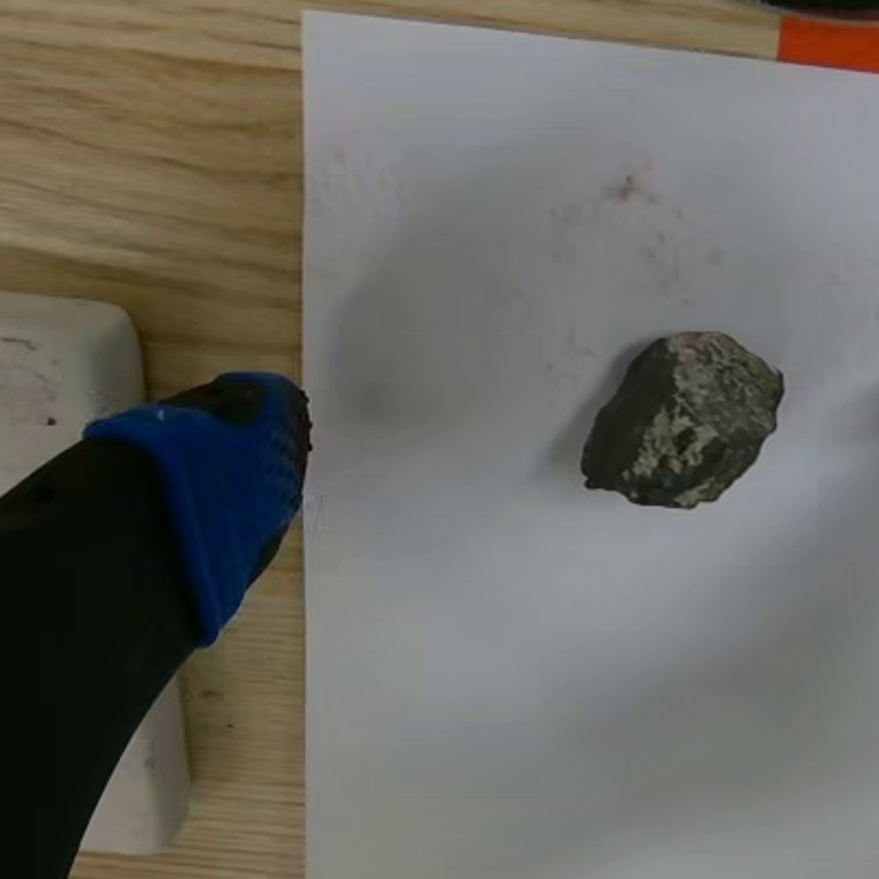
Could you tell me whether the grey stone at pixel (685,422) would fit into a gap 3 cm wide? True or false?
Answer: True.
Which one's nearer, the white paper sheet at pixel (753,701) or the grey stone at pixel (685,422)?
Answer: The grey stone.
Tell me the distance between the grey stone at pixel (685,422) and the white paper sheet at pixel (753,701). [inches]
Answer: 2.7 in.
